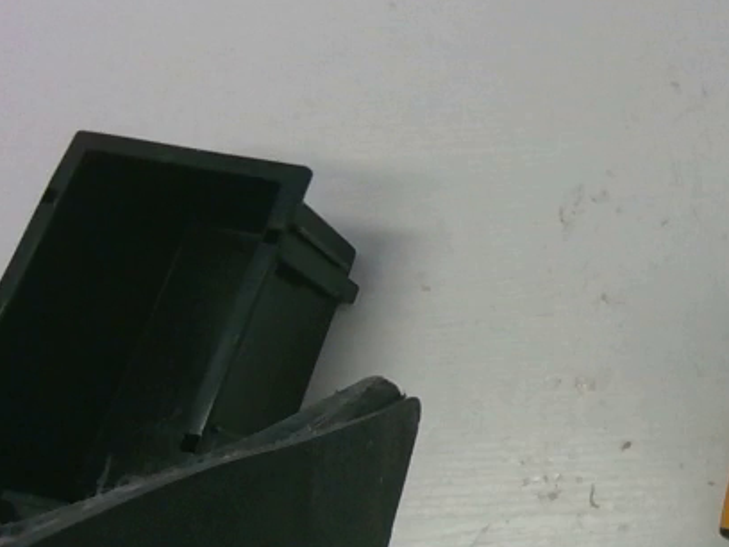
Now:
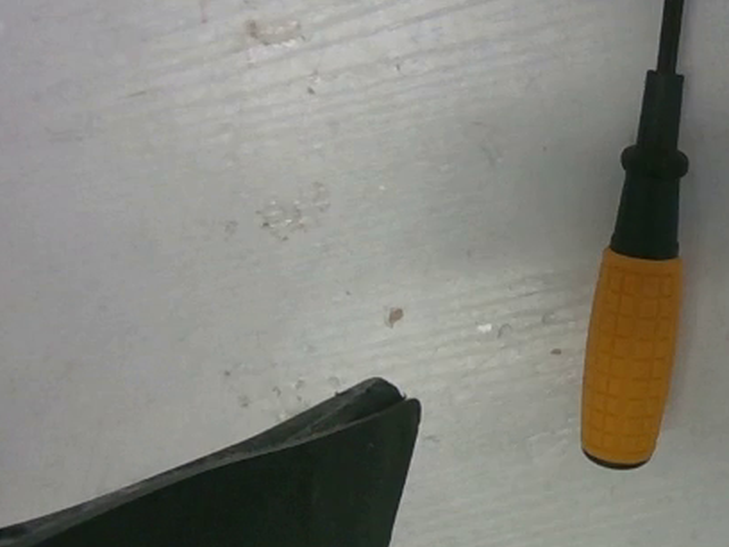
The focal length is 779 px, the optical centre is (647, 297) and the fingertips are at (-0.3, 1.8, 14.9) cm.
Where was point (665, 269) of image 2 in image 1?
out of view
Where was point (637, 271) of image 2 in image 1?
out of view
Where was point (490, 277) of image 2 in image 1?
[684, 433]
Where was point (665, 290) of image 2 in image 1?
out of view
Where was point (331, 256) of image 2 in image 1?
[602, 406]
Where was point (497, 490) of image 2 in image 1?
out of view
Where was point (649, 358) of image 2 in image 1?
out of view
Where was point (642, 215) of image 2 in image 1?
out of view
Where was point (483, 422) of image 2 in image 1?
[658, 522]
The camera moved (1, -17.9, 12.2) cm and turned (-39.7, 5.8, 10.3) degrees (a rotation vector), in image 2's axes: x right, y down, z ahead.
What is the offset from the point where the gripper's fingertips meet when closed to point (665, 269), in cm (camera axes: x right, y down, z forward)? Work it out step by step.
Match in image 1: out of view, so can't triangulate
Estimated depth ~ 18.3 cm
Right of the camera = (x - centre x) * depth / focal length = (665 - 647) * 18.3 / 779 = 0.4 cm
Down from the camera = (y - centre y) * depth / focal length = (269 - 297) * 18.3 / 779 = -0.7 cm
Offset = (right, down, depth) - fingertips = (0.4, -0.7, 18.3) - (-0.3, 1.8, 14.9) = (0.7, -2.5, 3.4) cm
Between the fingers? no
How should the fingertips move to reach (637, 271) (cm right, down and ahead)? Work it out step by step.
Match in image 1: out of view, so can't triangulate
Estimated depth ~ 18.1 cm
Right of the camera = (x - centre x) * depth / focal length = (637 - 647) * 18.1 / 779 = -0.2 cm
Down from the camera = (y - centre y) * depth / focal length = (271 - 297) * 18.1 / 779 = -0.6 cm
Offset = (right, down, depth) - fingertips = (-0.2, -0.6, 18.1) - (-0.3, 1.8, 14.9) = (0.1, -2.4, 3.2) cm
Between the fingers? no
